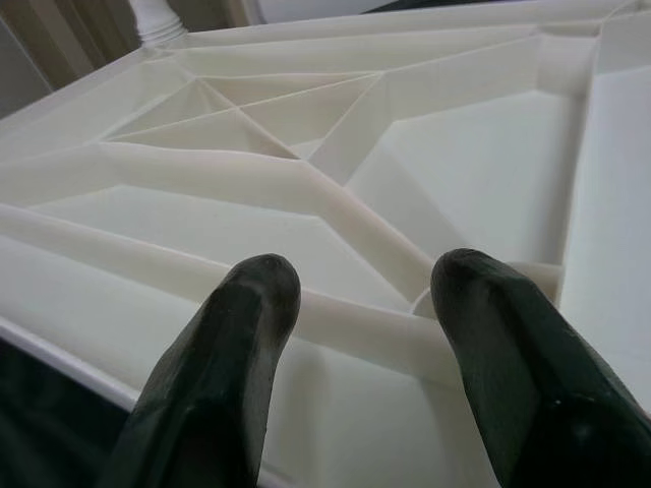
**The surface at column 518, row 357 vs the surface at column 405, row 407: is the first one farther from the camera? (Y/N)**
N

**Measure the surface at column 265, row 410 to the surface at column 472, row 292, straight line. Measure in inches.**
1.8

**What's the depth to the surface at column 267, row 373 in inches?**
2.9

